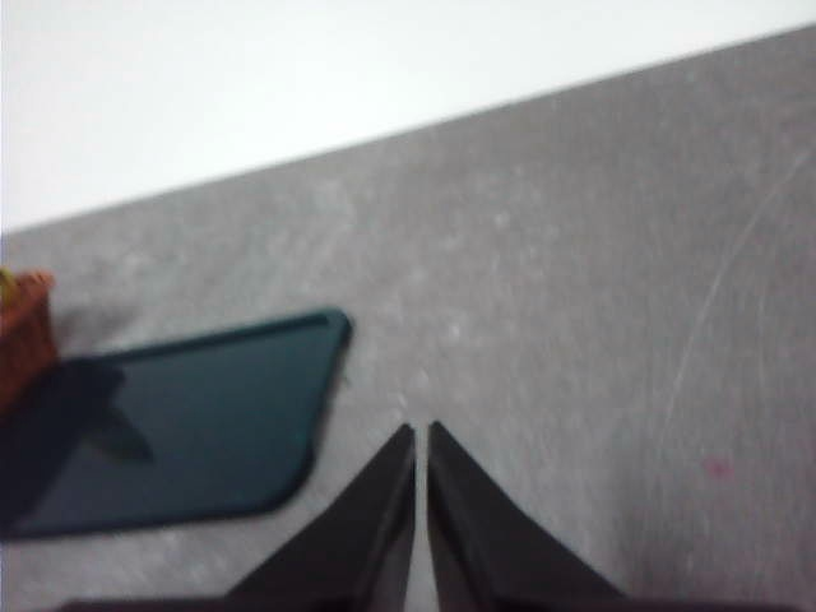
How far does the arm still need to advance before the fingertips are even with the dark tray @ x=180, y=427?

201 mm

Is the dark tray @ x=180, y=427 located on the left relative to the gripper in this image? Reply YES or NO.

YES

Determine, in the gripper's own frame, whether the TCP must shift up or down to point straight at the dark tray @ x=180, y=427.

down

